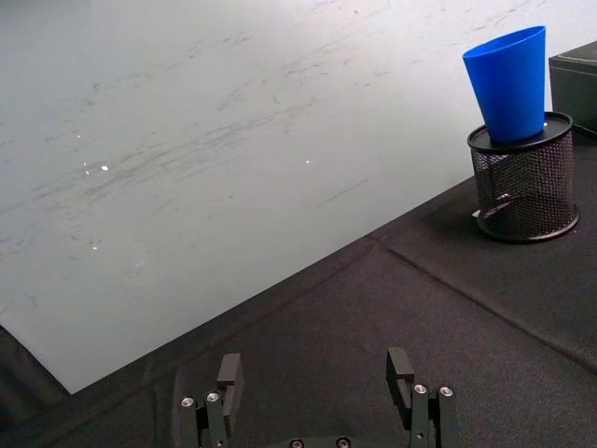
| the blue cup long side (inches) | 3.8 |
